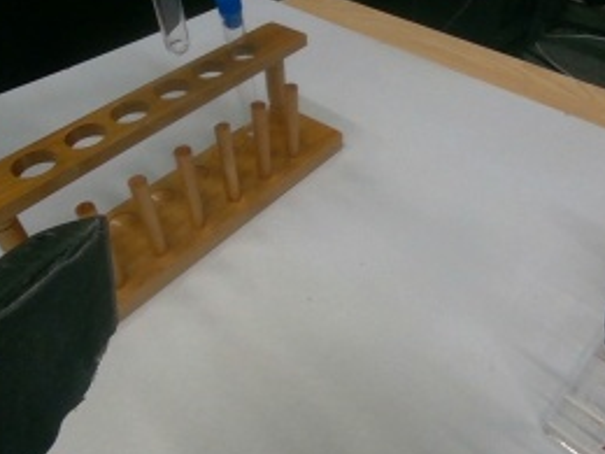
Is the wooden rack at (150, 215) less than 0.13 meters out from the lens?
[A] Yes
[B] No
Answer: B
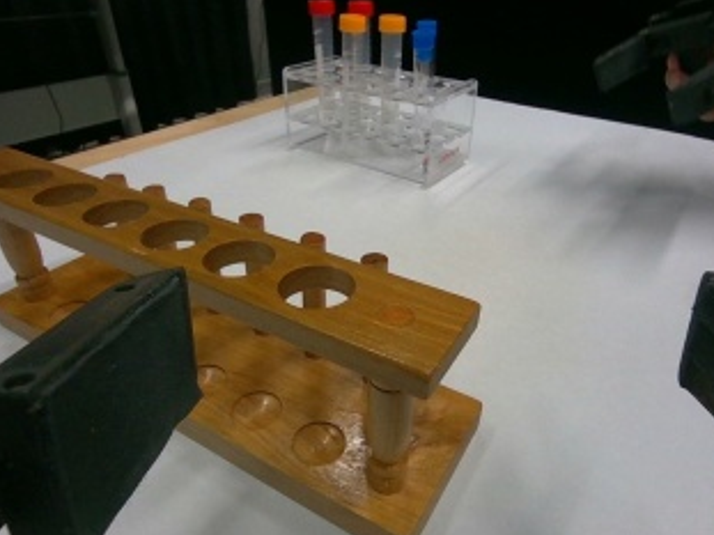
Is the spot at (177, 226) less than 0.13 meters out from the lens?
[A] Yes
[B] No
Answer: B
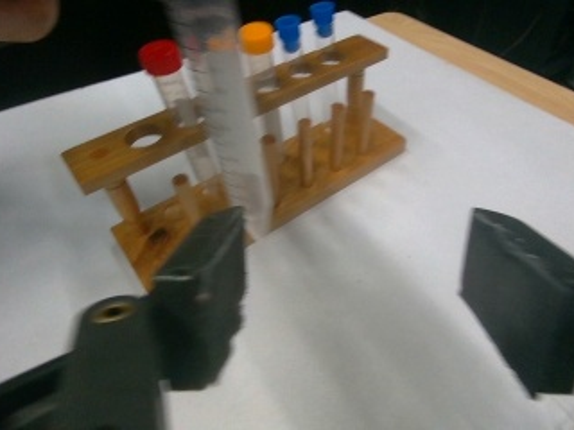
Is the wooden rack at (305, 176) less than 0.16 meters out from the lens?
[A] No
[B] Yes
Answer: A
